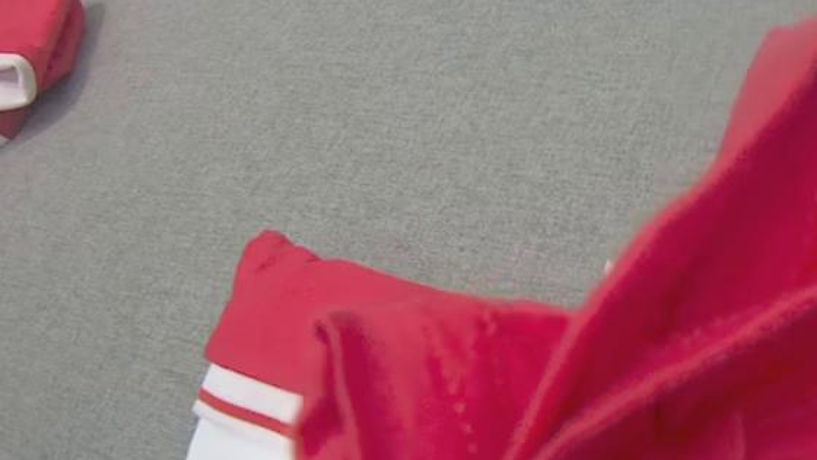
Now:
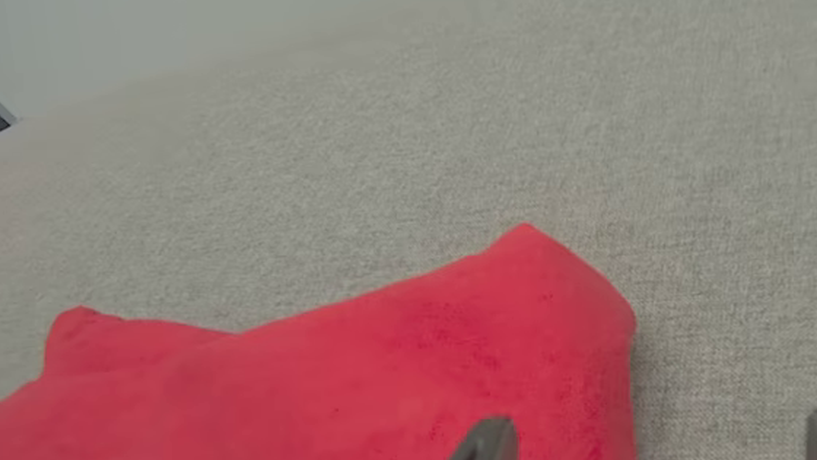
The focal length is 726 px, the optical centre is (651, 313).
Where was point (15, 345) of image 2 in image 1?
[187, 225]
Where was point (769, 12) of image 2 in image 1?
out of view
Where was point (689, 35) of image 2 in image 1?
out of view
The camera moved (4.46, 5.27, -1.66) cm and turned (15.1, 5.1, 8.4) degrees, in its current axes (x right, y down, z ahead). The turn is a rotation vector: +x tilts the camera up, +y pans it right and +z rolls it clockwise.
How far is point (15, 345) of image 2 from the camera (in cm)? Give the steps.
Same point in image 1: (187, 225)
Lens distortion: too large to triangulate
Estimated depth: about 27.2 cm
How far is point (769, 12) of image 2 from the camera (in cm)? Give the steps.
Same point in image 1: out of view, so can't triangulate
Estimated depth: about 26.8 cm
